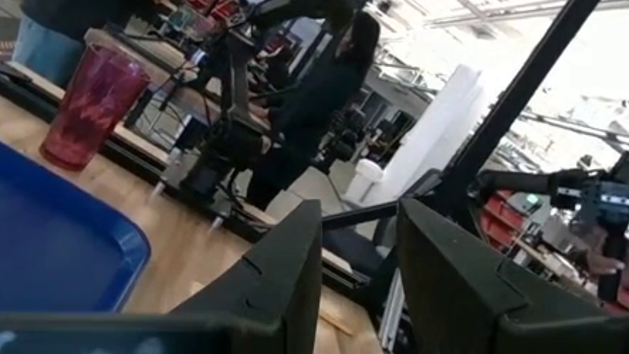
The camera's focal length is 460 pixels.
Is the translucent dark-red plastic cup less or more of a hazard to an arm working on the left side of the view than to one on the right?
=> more
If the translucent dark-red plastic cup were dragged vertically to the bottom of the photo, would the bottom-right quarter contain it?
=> no
